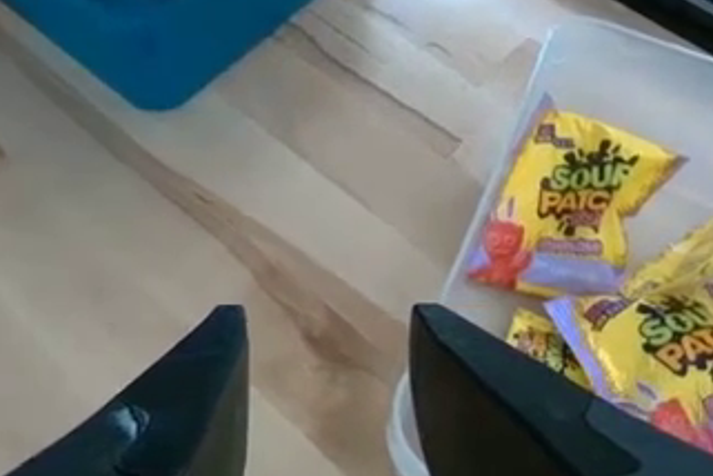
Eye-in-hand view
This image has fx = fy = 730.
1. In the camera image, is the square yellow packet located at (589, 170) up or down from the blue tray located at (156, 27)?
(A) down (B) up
(A) down
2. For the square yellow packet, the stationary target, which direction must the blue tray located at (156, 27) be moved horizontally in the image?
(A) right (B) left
(A) right
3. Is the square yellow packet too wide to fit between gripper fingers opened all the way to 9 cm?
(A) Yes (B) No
(B) No
